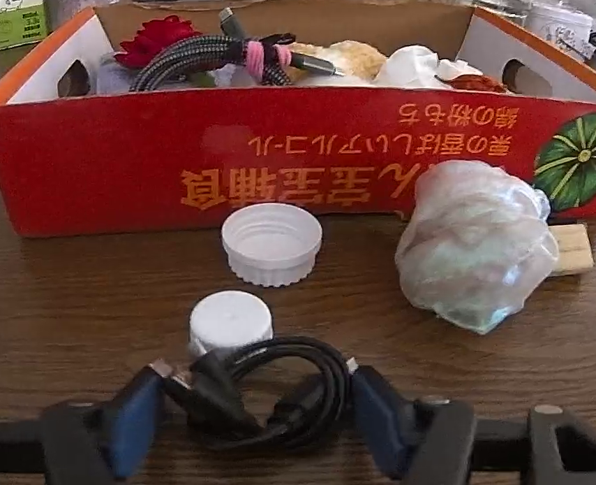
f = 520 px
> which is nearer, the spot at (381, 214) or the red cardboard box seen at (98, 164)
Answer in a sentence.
Between the spot at (381, 214) and the red cardboard box seen at (98, 164), the lens is nearest to the red cardboard box seen at (98, 164).
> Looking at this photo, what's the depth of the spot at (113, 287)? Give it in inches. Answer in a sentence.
The z-distance from the camera to the spot at (113, 287) is 8.4 in.
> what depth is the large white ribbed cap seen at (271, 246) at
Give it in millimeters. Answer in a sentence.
The camera is separated from the large white ribbed cap seen at (271, 246) by 212 mm.
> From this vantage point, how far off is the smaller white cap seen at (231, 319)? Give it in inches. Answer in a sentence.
From where the picture was taken, the smaller white cap seen at (231, 319) is about 7.3 in away.
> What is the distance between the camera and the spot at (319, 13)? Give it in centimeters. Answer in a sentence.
From the viewpoint of this photo, the spot at (319, 13) is 40.2 cm away.
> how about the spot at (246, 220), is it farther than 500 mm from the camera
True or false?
False
